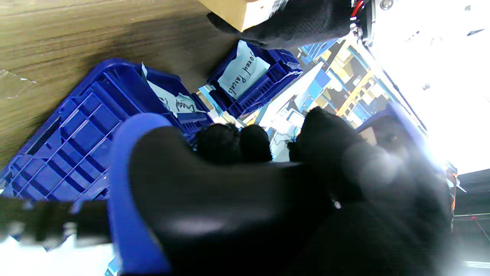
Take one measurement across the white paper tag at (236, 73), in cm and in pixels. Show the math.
Actual span ≈ 12.4 cm
Opposite edges: (223, 88), (254, 54)
Span in pixels = √((254 - 223)² + (88 - 54)²) = 46 px
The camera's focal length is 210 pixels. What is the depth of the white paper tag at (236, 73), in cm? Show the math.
Distance = focal length × actual span / span in pixels = 210 × 12.4 / 46 = 56.6 cm
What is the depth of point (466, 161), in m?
2.11
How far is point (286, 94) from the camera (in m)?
0.93
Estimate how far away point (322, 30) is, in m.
0.24
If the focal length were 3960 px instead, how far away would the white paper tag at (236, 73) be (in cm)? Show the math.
Distance = focal length × actual span / span in pixels = 3960 × 12.4 / 46 = 1067.5 cm
